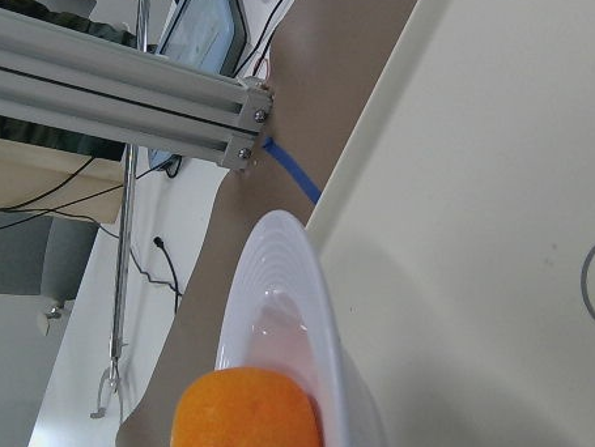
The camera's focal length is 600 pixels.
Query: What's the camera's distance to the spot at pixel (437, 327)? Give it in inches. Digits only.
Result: 10.6
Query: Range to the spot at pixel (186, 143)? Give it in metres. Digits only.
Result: 0.450
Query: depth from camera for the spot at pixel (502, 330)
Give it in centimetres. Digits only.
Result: 24.1
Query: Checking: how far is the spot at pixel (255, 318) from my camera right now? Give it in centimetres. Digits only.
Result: 23.4
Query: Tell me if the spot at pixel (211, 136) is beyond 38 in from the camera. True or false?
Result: False.
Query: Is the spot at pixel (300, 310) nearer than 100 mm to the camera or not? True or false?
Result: False.
